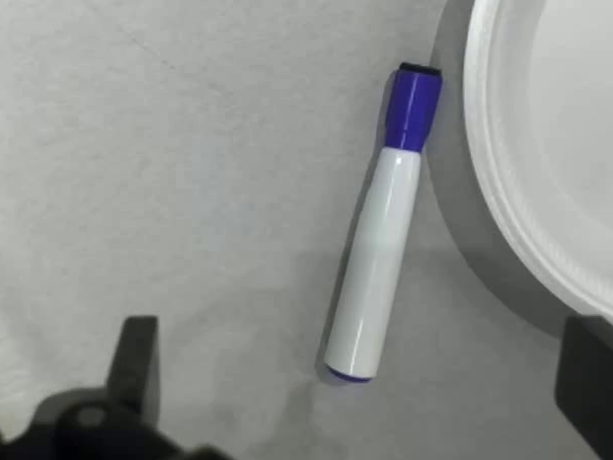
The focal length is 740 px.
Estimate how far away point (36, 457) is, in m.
0.113
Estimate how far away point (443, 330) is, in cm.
32.4
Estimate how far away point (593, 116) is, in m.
0.306
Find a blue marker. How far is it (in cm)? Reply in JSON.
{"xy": [364, 307], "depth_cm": 30.4}
